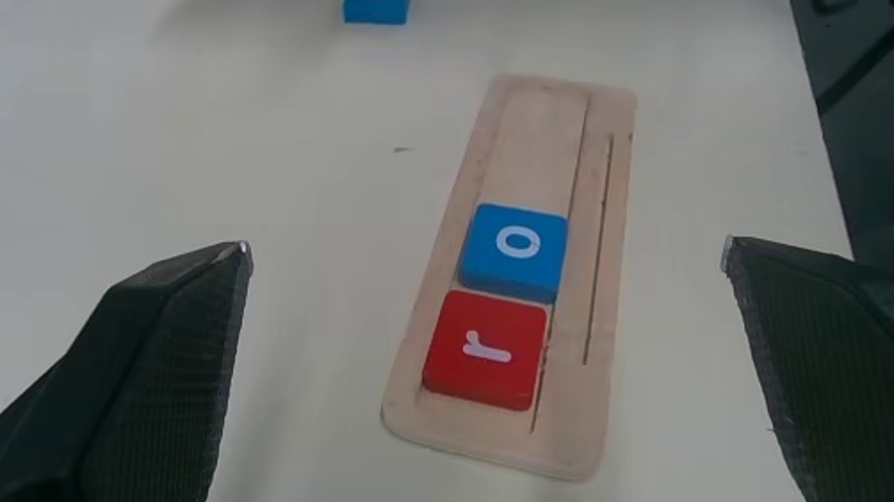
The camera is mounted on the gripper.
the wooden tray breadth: 2.2 inches
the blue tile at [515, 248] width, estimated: 1.1 inches
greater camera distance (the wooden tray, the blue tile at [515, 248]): the wooden tray
